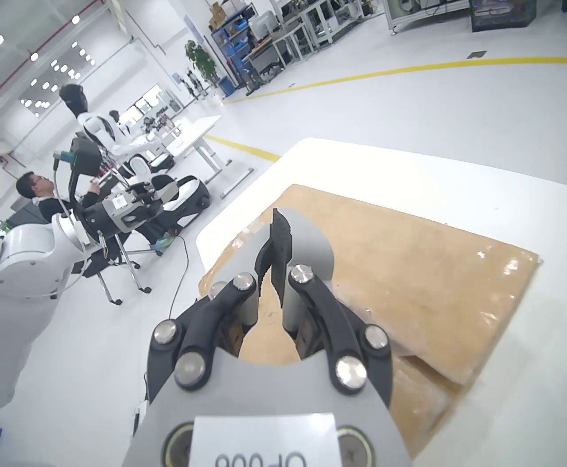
- From the camera, how far is pixel <306, 162> in metres?
- 0.71 m
- From the camera, how far is pixel <209, 126> in metres?
- 1.91 m
- From the camera, how far is pixel <297, 108> in metres?
- 2.79 m
- From the camera, how far is pixel <122, 39> in metres?
- 5.35 m
- From the camera, how far is pixel <293, 66> in metres?
- 4.42 m
